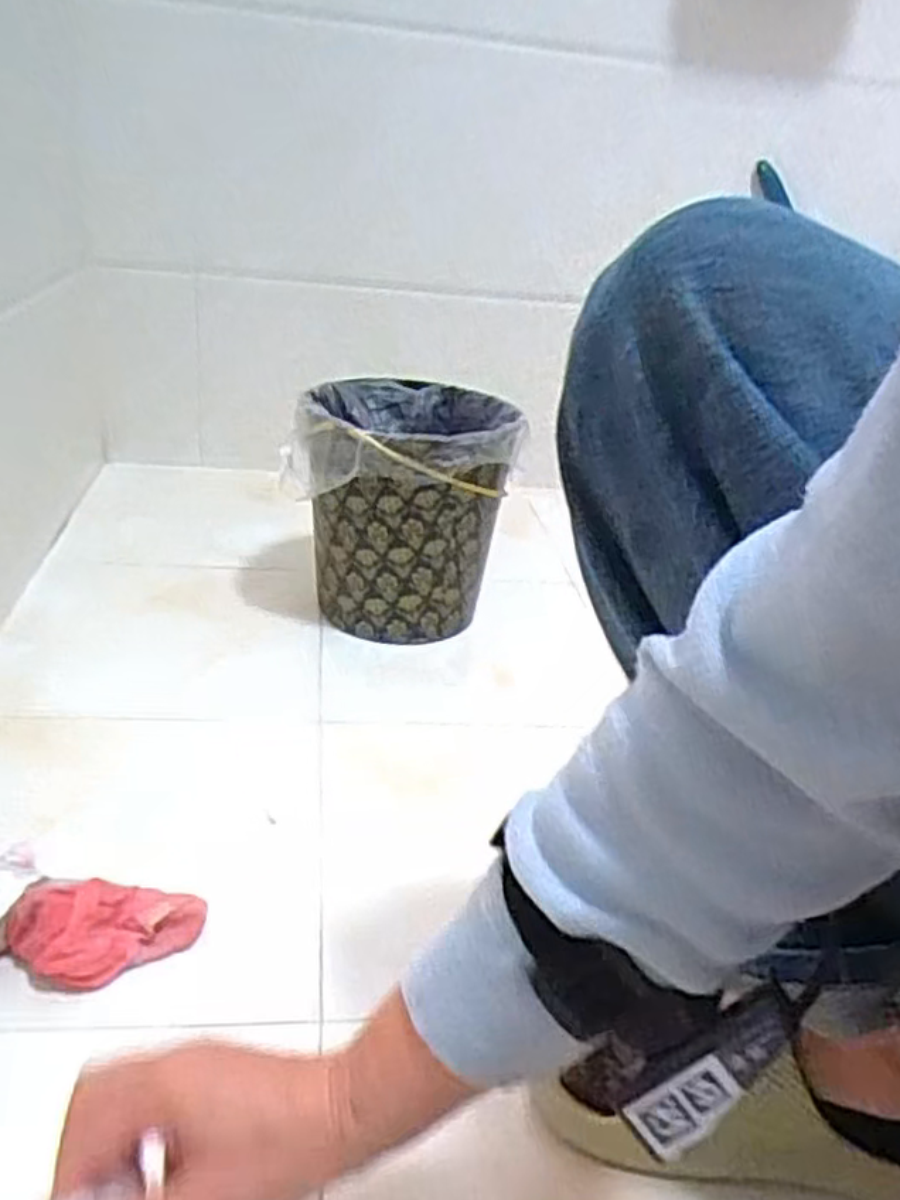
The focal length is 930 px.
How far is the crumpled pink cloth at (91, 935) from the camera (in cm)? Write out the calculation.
Edges: (0, 935), (200, 935)
True span ≈ 11.9 cm
Apparent span = 200 - 0 = 200 px
Depth = focal length * true span / apparent span = 930 * 11.9 / 200 = 55.3 cm
